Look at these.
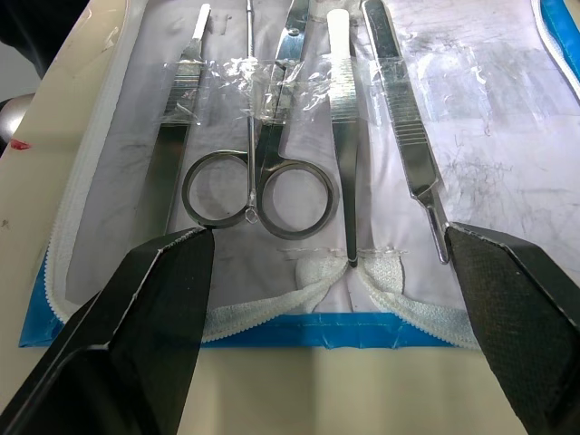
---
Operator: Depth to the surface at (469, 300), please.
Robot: ~8.8 centimeters
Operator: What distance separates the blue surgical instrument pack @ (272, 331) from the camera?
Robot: ~9.4 centimeters
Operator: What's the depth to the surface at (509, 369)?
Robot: ~7.3 centimeters
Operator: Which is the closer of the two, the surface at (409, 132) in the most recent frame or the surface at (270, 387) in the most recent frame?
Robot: the surface at (270, 387) in the most recent frame
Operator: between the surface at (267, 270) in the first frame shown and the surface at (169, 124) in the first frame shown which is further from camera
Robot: the surface at (169, 124) in the first frame shown
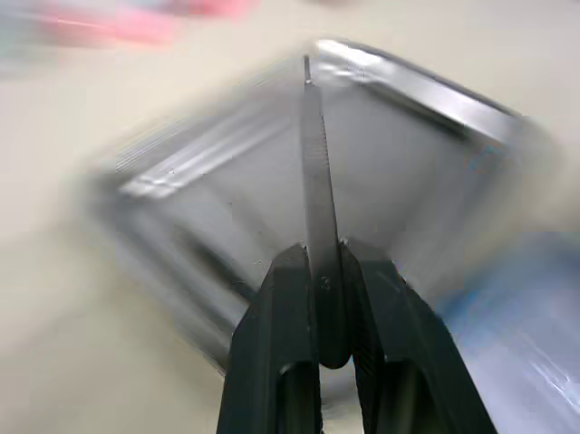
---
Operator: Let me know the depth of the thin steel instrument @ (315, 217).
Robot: ~10.2 centimeters
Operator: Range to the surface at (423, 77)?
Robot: ~34.5 centimeters
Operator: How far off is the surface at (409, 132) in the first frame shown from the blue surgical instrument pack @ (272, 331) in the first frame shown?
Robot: ~8.1 centimeters
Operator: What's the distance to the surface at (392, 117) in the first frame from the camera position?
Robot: ~12.7 centimeters
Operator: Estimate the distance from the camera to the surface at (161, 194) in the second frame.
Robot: ~25.7 centimeters
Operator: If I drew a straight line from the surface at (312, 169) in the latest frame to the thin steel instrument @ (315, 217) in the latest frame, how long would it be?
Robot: ~1.9 centimeters
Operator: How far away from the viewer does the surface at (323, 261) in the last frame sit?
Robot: ~9.2 centimeters
